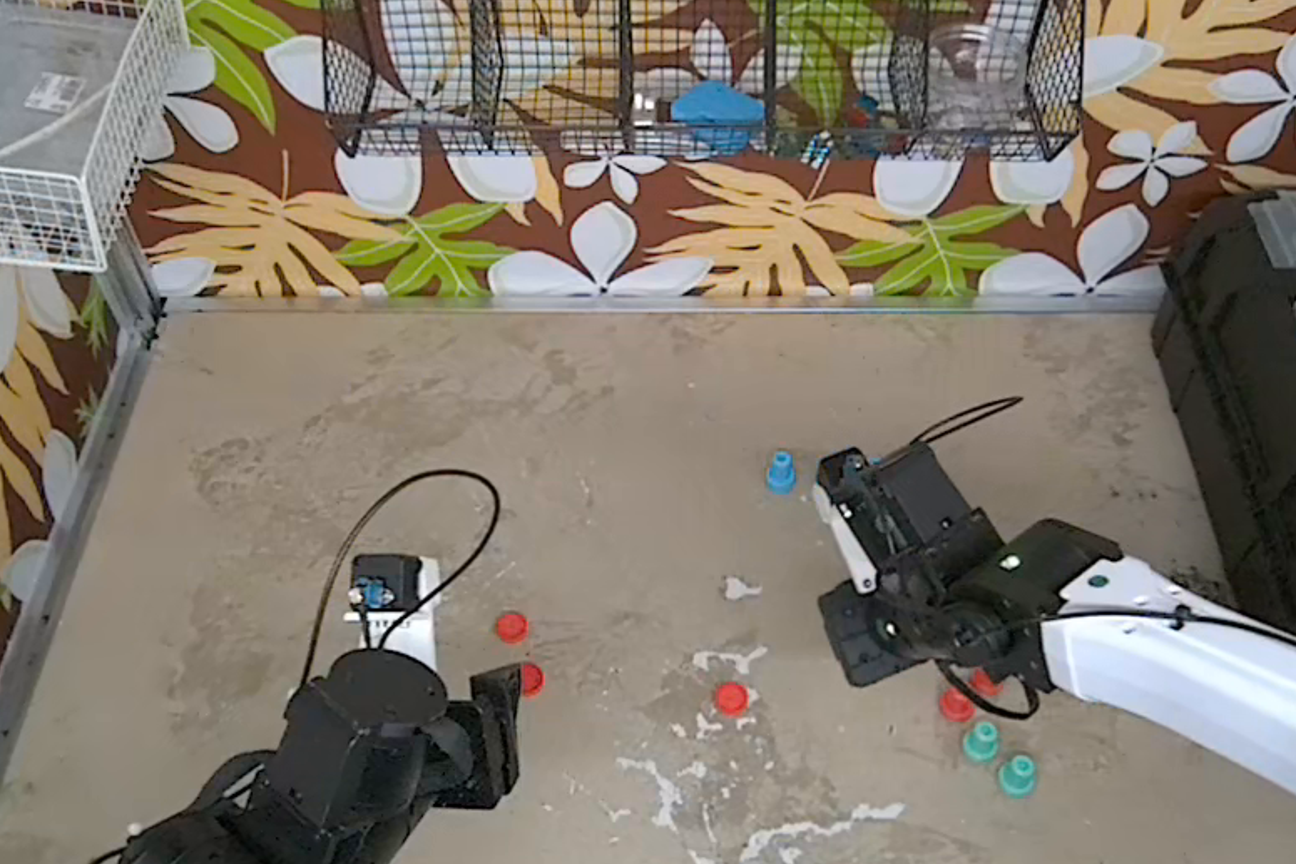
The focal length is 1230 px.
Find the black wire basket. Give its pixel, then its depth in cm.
(716, 24), 102.1 cm
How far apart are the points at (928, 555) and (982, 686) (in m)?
0.137
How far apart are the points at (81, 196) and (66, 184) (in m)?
0.011
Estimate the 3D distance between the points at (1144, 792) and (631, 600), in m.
0.421
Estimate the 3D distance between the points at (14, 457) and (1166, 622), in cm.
92.3
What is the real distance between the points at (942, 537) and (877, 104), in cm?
45.4
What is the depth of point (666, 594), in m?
1.026
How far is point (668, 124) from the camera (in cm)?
96.6
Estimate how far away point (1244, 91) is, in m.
1.077
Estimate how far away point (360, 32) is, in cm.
99.1
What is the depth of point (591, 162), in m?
1.145
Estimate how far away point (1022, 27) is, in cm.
98.5
